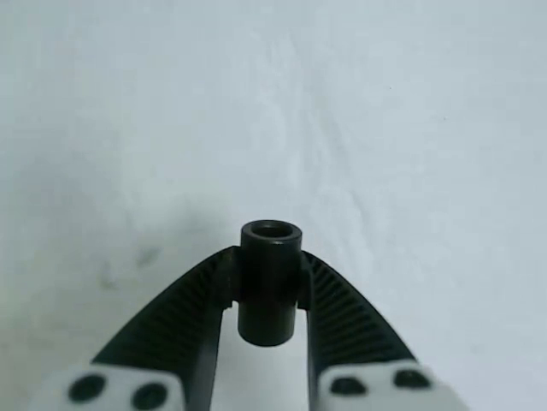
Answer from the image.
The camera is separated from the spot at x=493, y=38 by 185mm.
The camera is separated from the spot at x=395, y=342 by 88mm.
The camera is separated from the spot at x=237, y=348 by 171mm.
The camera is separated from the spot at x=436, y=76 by 185mm.
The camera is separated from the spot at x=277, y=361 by 169mm.
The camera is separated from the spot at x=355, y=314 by 99mm.
